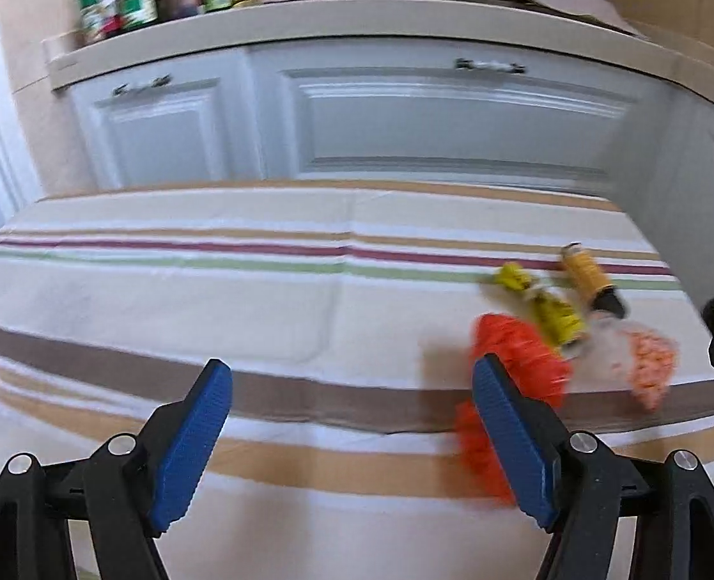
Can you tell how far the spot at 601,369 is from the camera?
8.0 inches.

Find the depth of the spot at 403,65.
21.3 inches.

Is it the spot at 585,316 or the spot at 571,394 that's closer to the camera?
The spot at 571,394.

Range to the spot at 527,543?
5.5 inches.

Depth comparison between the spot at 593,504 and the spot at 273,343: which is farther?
The spot at 273,343.

